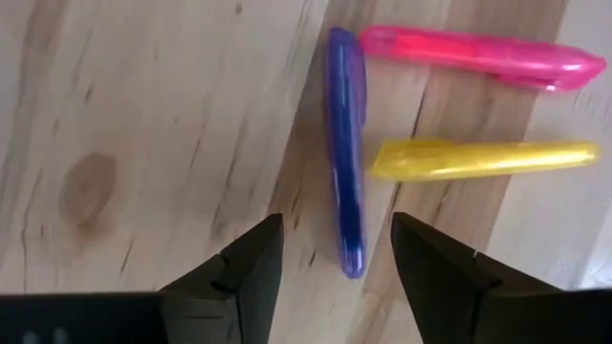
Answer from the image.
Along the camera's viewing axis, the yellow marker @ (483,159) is 115mm out.
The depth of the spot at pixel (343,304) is 123mm.
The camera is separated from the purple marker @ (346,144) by 109mm.
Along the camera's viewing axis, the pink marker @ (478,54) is 112mm out.
